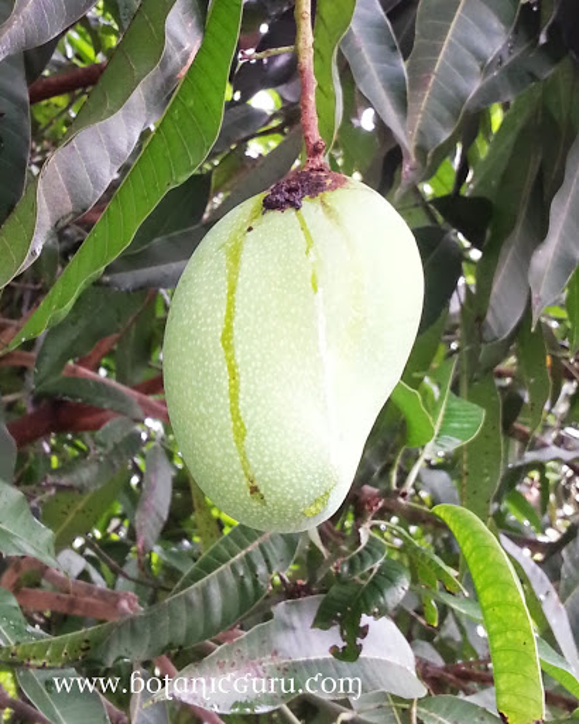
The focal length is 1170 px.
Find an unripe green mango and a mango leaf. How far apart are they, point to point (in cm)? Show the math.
Unripe green mango: at (290, 347), depth ≈ 34.9 cm
Mango leaf: at (297, 662), depth ≈ 46.6 cm
Gap across the image ≈ 12.4 cm
Depth gap = 46.6 - 34.9 = 11.7 cm
Total distance = √(gap across the image² + depth gap²) = √(12.4² + 11.7²) = 17.0 cm
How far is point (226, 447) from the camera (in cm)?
35.5
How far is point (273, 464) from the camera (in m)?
0.351
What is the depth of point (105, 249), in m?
0.377
